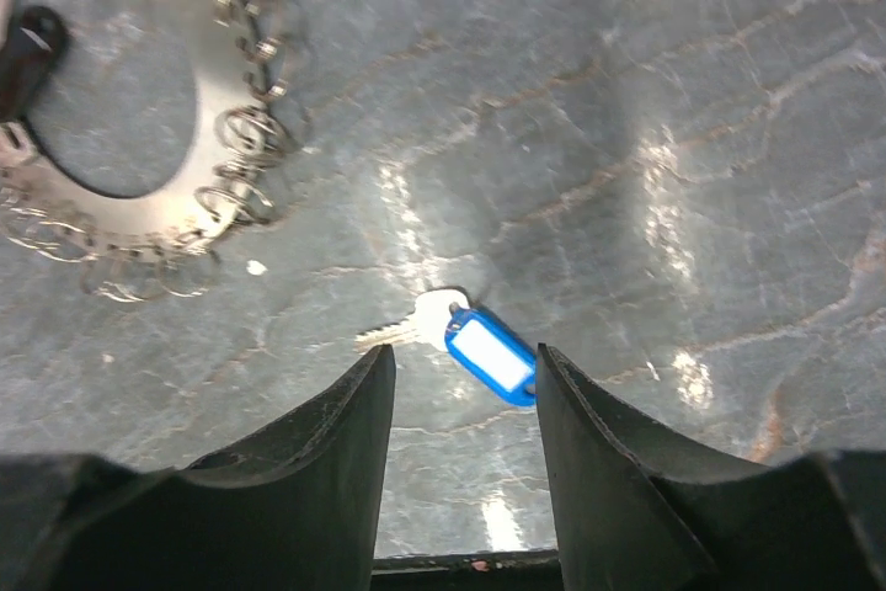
Q1. State the lateral offset of the blue-tagged key with respect to the gripper tips. I need it in centimeters. Format: JSON Positive means left.
A1. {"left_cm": -0.8}

Q2. How far must the jaws travel forward to reach the level of the blue-tagged key, in centimeters? Format: JSON
A2. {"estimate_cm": 3.2}

